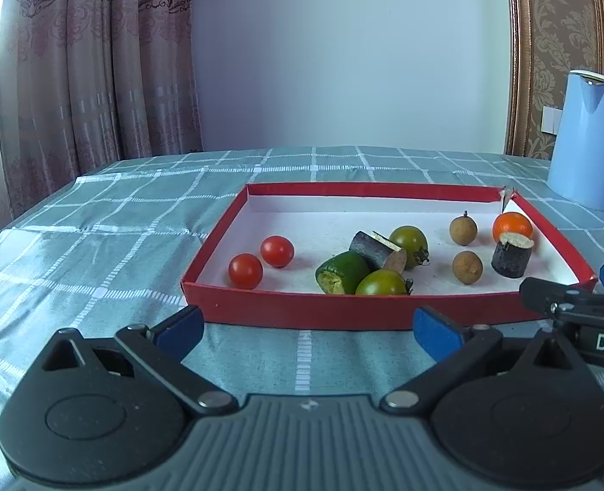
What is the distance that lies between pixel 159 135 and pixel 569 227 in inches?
50.43

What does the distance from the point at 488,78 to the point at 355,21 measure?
508mm

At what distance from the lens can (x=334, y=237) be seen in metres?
0.305

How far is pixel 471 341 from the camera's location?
82mm

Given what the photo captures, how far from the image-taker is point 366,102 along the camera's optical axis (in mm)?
1040

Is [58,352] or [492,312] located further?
[492,312]

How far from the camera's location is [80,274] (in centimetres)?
25.7

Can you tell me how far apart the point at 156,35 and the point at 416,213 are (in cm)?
116.6

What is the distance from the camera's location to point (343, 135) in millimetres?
1122

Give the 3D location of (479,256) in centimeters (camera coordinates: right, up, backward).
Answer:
(16.7, -1.2, -26.8)

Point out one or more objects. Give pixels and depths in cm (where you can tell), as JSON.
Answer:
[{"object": "red tray", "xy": [348, 310], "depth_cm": 18.8}, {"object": "light blue kettle", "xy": [586, 139]}, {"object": "orange", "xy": [513, 224], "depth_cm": 25.8}]

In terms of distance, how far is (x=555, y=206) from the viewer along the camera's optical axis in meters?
0.373

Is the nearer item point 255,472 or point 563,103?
point 255,472

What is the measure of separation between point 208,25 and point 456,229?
1271 millimetres

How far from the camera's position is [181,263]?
0.898 feet

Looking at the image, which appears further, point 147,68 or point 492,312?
point 147,68

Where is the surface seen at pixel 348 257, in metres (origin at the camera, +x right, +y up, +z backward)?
(0.032, -0.008, -0.220)

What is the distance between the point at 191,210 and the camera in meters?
0.375
